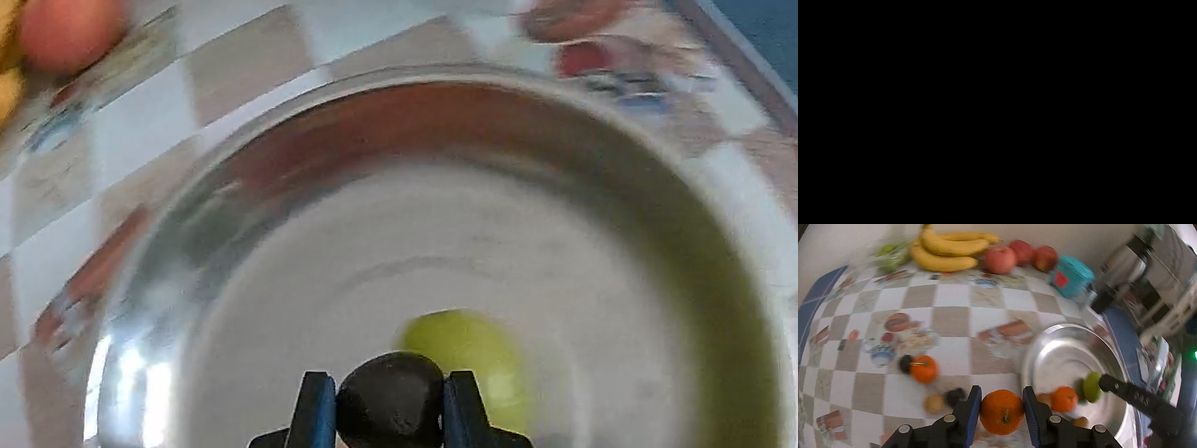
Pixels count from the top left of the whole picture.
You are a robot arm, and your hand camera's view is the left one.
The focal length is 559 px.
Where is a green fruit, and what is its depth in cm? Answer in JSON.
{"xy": [475, 348], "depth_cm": 14.5}
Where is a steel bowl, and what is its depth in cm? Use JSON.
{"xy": [731, 257], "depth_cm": 13.6}
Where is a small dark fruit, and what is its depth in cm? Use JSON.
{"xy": [392, 424], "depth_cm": 11.5}
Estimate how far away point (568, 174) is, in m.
0.180
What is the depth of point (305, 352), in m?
0.196
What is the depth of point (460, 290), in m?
0.188
